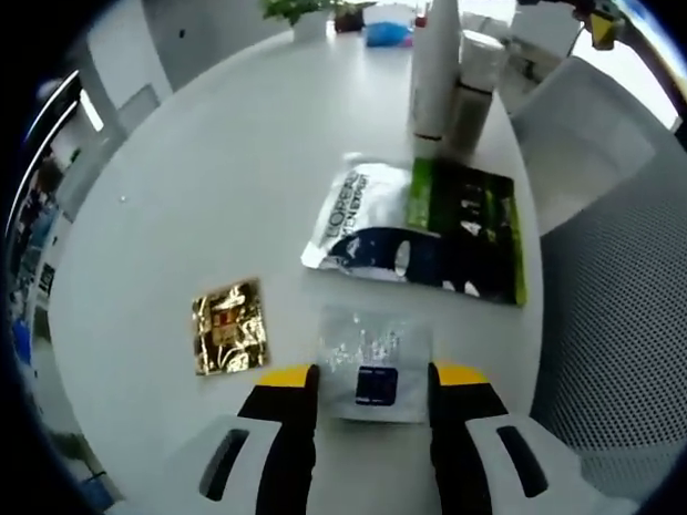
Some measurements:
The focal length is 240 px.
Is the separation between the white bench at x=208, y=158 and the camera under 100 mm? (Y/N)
N

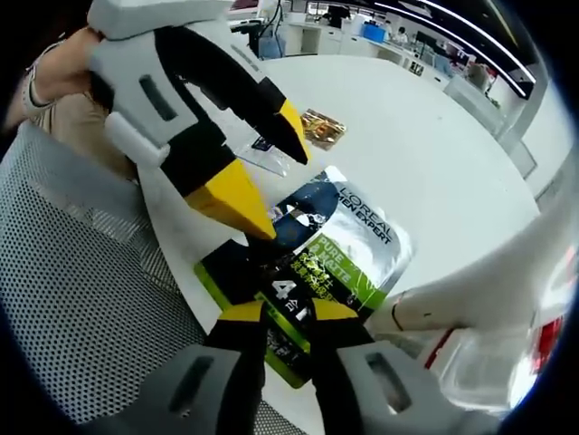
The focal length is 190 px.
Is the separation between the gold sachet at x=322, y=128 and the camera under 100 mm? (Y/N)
N

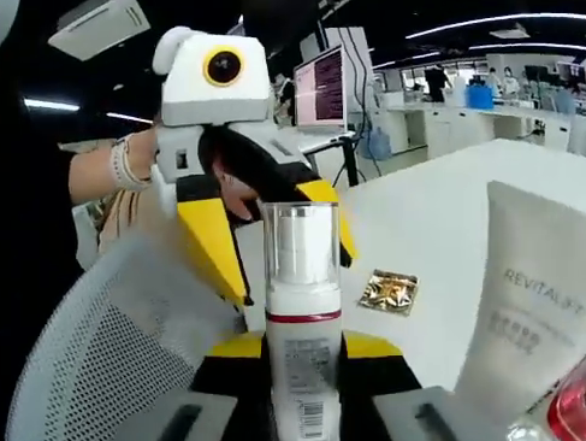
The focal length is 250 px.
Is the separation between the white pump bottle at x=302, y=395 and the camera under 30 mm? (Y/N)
N

